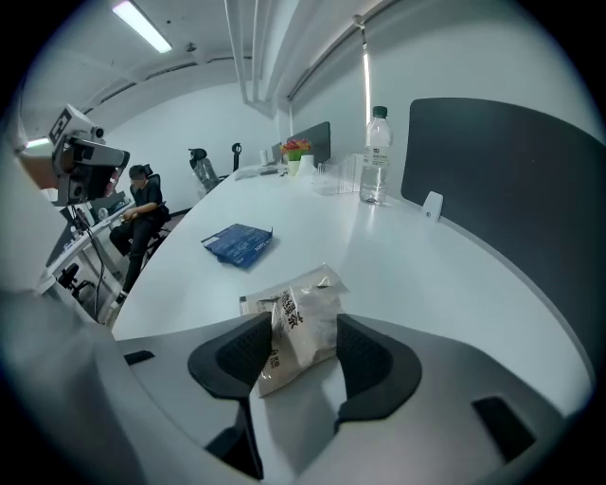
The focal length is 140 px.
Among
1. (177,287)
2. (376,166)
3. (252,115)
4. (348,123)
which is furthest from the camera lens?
(252,115)

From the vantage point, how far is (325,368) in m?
0.08

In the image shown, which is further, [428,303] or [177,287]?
[177,287]

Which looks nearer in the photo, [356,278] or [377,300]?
[377,300]

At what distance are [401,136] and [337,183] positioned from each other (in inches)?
18.97

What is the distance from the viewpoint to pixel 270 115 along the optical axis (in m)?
2.23

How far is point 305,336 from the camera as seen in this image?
94 mm

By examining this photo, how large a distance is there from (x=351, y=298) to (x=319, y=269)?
0.156 feet

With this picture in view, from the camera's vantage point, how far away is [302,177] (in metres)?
0.63

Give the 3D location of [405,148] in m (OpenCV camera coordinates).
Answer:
(0.451, -0.432, 0.488)

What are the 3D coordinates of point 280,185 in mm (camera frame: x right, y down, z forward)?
(-93, -236, 537)

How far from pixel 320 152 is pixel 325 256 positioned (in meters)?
0.65

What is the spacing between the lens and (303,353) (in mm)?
93

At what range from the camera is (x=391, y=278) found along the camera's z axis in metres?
0.14

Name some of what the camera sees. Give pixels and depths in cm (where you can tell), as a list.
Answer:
- blue packet (239,243): 19.0 cm
- wrapper (308,297)

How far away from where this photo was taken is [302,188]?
0.46m

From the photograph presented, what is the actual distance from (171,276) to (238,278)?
11.1cm

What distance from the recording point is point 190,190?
2.50m
